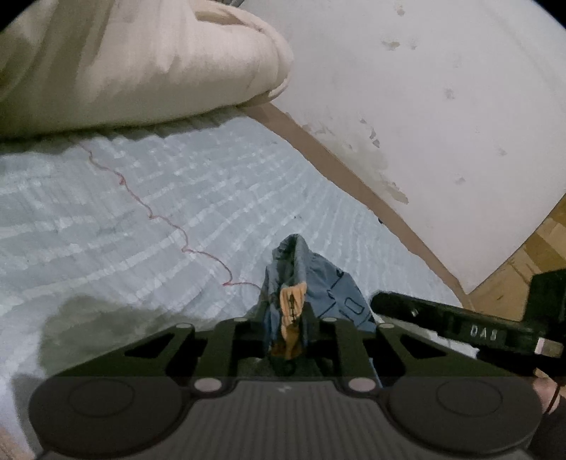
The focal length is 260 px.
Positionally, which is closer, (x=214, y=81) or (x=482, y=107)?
(x=214, y=81)

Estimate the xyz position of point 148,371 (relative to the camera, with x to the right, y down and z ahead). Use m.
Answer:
(-0.040, 0.037, 0.063)

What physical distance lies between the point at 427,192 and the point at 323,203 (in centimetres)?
109.5

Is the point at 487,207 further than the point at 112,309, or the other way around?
the point at 487,207

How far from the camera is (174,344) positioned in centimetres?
7.8

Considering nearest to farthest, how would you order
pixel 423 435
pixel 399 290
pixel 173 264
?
pixel 423 435 < pixel 173 264 < pixel 399 290

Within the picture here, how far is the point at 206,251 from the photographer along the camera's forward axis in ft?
0.60

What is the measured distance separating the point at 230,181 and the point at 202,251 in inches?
4.85

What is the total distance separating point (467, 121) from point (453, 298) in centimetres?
104.3

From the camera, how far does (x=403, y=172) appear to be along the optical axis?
124.7cm

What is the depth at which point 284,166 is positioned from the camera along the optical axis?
42.7 cm

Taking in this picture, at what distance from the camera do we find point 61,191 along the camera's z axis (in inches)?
4.54

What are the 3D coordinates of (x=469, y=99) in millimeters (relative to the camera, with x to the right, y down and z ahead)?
(959, -754, 966)

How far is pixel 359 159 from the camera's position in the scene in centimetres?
129.3

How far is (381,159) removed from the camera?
125.8 centimetres

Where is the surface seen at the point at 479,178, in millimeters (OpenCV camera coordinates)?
(1049, -355, 1108)

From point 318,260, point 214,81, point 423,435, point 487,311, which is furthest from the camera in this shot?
point 487,311

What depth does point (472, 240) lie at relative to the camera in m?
1.24

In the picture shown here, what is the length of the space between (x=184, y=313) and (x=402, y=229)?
44.33 inches

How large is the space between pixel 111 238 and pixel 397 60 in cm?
145.4

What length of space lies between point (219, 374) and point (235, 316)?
90 mm

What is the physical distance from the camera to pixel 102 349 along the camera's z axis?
8.8cm

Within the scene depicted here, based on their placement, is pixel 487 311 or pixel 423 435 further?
pixel 487 311
